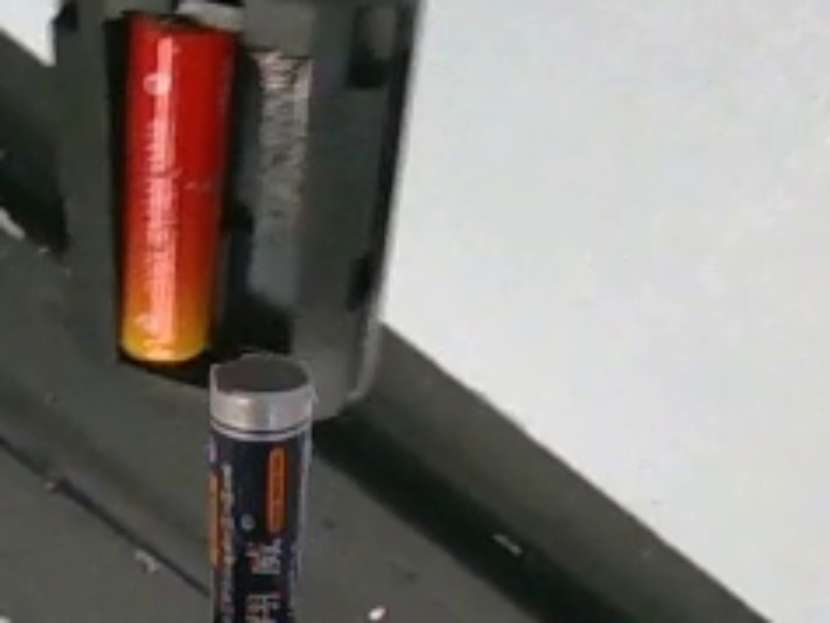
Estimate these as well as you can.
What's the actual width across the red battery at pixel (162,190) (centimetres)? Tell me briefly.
About 1.1 cm across.
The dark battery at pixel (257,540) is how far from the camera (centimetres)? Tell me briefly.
The camera is 13.4 cm from the dark battery at pixel (257,540).
